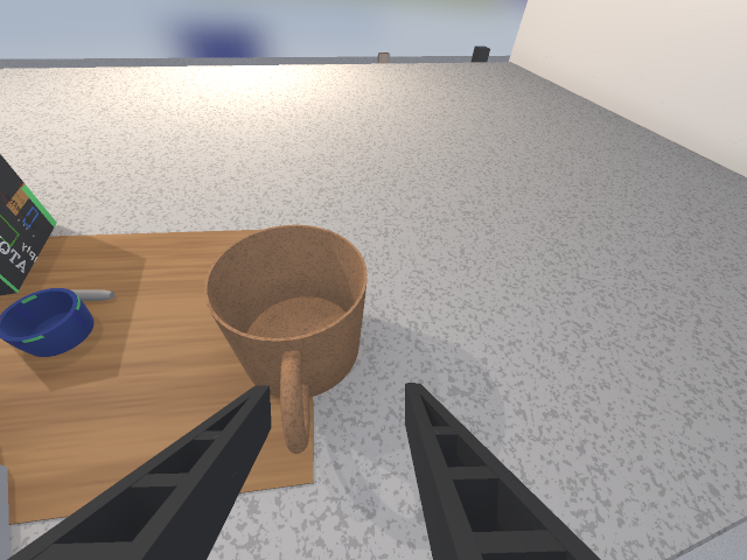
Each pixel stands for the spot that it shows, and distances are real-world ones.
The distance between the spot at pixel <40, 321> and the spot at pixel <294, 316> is 18 cm.
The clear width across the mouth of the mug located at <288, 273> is 9 cm.
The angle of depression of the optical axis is 47 degrees.
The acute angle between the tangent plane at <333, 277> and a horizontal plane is 88 degrees.
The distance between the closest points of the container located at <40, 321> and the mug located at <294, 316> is 11 cm.
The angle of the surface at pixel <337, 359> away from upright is 2 degrees.
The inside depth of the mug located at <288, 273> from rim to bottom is 7 cm.
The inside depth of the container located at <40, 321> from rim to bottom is 2 cm.
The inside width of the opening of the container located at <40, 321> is 4 cm.
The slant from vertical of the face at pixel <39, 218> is 0 degrees.
